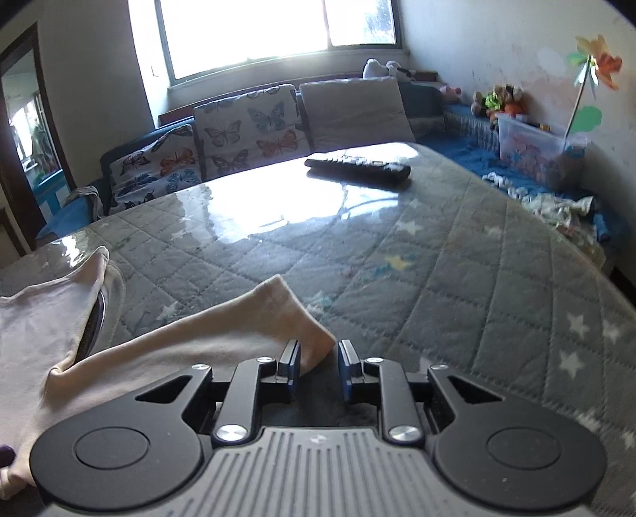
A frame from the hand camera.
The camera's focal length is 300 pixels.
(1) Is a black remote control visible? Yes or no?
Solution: yes
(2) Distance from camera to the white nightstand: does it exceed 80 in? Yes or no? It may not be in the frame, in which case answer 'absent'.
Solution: absent
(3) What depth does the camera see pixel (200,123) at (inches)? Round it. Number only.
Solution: 57
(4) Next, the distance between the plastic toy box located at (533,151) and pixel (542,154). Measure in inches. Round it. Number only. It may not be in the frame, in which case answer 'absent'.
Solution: 2
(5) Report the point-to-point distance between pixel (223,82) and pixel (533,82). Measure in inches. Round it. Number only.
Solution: 87
